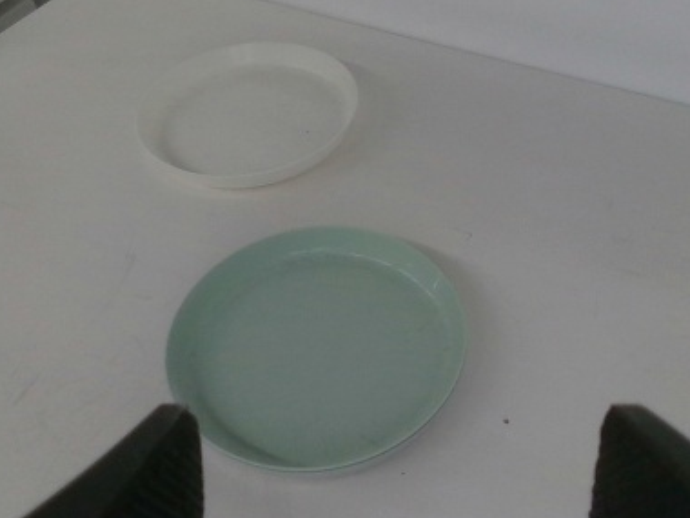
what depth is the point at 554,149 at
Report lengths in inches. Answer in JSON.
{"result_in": 24.4}
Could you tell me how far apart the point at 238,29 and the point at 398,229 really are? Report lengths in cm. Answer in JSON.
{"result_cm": 31.6}
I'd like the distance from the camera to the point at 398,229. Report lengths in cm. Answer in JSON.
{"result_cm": 57.9}
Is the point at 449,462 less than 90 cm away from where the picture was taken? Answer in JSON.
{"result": true}
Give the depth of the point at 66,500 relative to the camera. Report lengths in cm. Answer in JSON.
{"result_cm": 8.8}
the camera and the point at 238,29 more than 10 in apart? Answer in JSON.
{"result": true}
